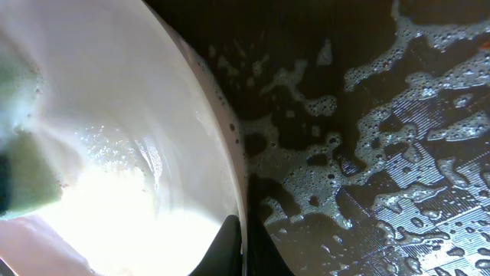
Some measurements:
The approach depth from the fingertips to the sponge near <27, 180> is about 1.6 in.
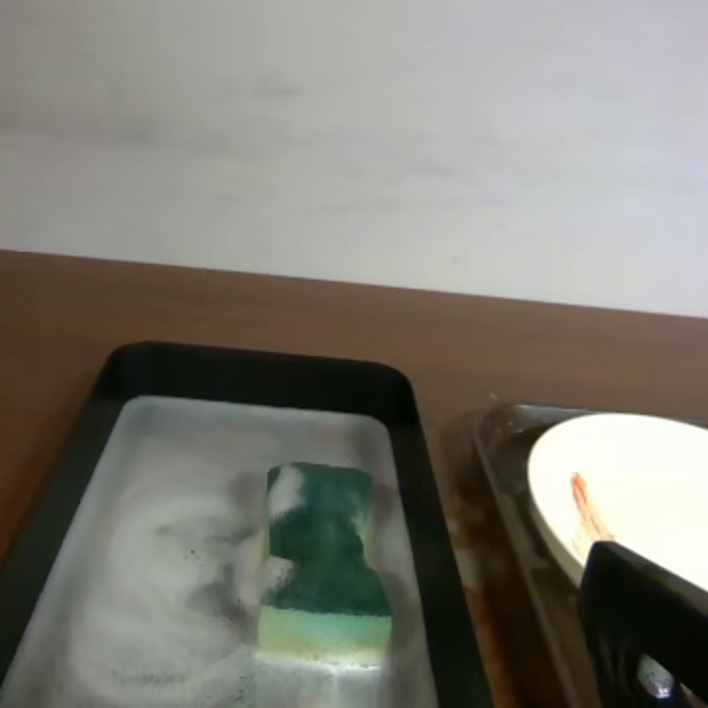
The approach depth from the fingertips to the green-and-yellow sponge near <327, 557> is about 5.5 in.
